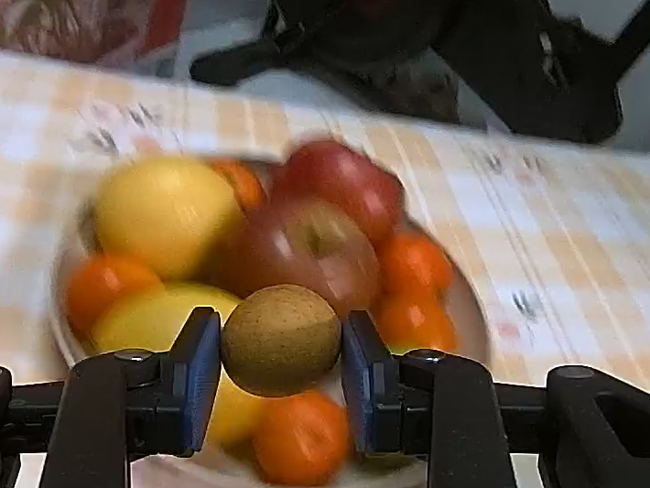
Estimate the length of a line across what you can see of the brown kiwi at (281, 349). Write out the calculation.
Actual span ≈ 2.4 cm
Edges: (281, 286), (281, 397)
Span in pixels = 397 - 286 = 111 px
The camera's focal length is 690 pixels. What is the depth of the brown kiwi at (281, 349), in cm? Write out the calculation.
Depth = focal length · actual span / span in pixels = 690 · 2.4 / 111 = 14.9 cm
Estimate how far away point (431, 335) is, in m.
0.280
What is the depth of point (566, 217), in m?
0.447
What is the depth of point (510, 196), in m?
0.452
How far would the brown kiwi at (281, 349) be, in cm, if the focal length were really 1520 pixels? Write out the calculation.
Depth = focal length · actual span / span in pixels = 1520 · 2.4 / 111 = 32.9 cm
